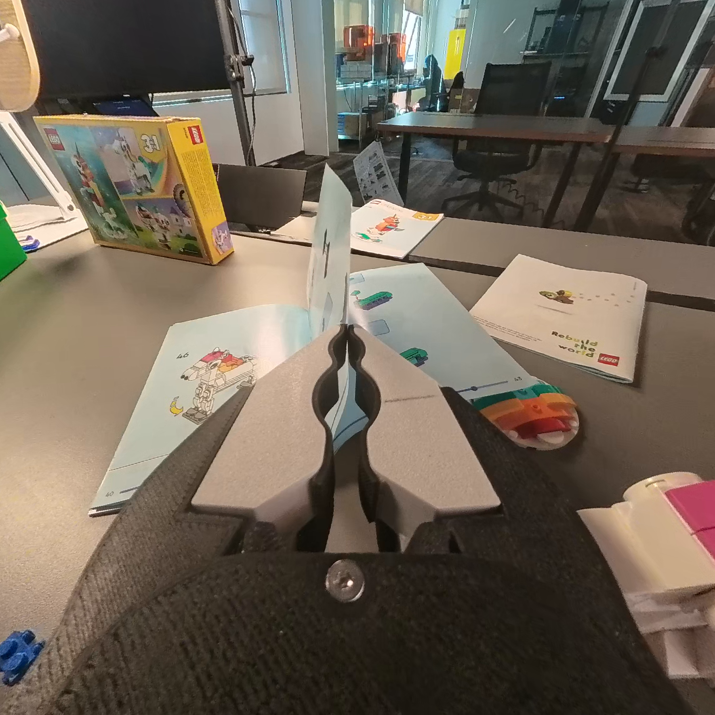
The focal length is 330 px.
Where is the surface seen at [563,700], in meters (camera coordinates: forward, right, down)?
(0.040, 0.025, 0.041)

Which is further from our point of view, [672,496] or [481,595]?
[672,496]

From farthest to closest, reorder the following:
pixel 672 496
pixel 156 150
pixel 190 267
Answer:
1. pixel 190 267
2. pixel 156 150
3. pixel 672 496

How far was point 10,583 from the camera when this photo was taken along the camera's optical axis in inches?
5.68

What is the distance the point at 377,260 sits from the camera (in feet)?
1.29

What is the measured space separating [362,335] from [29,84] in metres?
0.52

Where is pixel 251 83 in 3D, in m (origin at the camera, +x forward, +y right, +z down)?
(3.633, -1.226, -3.114)

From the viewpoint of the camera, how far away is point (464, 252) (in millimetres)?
408

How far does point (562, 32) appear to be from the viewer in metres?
4.26

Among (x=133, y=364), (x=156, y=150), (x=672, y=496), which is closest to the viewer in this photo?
(x=672, y=496)

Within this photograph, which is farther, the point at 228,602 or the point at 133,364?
the point at 133,364

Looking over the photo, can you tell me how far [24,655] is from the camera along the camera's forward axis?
0.12 meters

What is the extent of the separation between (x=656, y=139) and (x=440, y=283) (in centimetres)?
213.8

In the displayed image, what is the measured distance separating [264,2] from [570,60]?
3.96 metres

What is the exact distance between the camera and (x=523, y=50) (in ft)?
14.72

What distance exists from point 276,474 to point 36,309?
1.309ft

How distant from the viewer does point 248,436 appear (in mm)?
80

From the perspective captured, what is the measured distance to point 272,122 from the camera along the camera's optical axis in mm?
4145

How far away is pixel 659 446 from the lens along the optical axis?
200 millimetres

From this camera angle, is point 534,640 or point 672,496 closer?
point 534,640

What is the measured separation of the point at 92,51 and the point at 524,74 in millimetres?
2599

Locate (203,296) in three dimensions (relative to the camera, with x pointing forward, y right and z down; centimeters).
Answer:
(33.3, -16.2, -6.4)

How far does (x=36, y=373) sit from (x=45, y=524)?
14.3 cm
